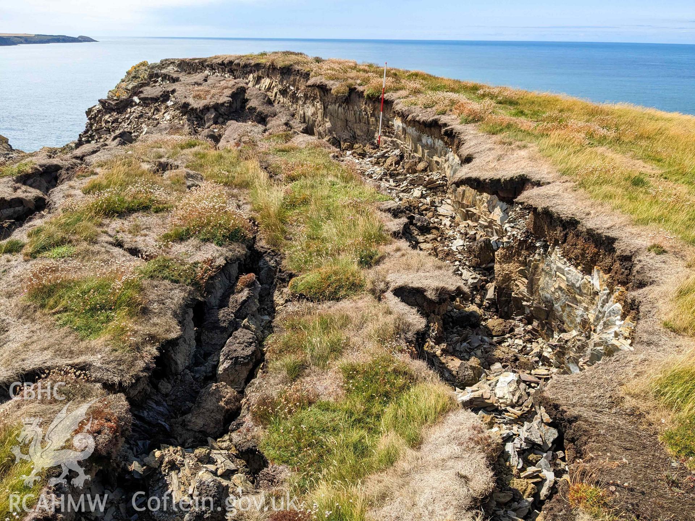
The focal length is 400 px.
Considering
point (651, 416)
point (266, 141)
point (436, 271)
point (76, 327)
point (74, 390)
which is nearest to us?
point (651, 416)

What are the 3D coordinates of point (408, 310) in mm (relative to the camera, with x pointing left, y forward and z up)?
(-1272, 8422, -1044)

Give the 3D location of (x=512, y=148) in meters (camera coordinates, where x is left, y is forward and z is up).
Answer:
(-5.40, 13.16, 3.67)

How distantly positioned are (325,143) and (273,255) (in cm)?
1168

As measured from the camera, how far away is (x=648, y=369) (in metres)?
5.57

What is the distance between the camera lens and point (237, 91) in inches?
1134

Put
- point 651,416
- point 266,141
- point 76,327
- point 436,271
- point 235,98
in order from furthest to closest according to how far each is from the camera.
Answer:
point 235,98
point 266,141
point 436,271
point 76,327
point 651,416

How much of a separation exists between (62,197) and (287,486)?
12240 mm

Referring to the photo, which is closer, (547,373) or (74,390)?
(74,390)

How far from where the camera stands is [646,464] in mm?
4523

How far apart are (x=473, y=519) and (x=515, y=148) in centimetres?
1157

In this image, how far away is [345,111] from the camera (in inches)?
910

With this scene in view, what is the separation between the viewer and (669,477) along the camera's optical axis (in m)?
4.38

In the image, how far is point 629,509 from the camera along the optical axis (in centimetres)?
420

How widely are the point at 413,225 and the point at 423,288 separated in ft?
16.5

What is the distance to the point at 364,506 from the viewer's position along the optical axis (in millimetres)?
4820

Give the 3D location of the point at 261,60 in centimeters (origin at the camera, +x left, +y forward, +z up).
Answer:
(711, 3334, 1658)

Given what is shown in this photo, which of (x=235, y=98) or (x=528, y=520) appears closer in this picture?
(x=528, y=520)

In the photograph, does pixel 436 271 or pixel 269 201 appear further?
pixel 269 201

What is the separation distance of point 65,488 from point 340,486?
329 centimetres

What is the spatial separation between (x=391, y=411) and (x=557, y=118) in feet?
47.6

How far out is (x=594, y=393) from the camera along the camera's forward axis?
548 centimetres

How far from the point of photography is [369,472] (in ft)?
17.6
